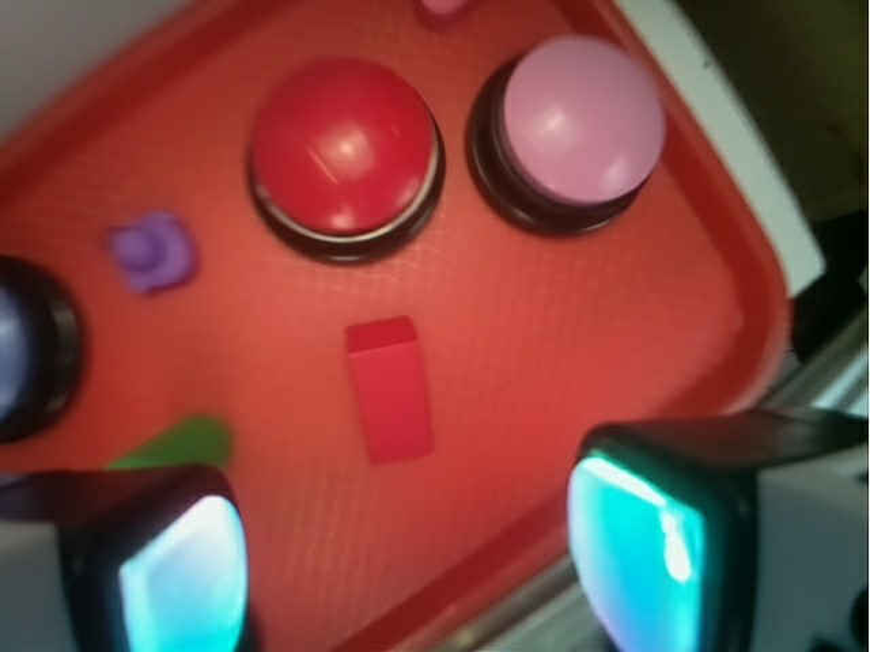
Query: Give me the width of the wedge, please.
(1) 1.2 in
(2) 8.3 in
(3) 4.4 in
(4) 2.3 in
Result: 1
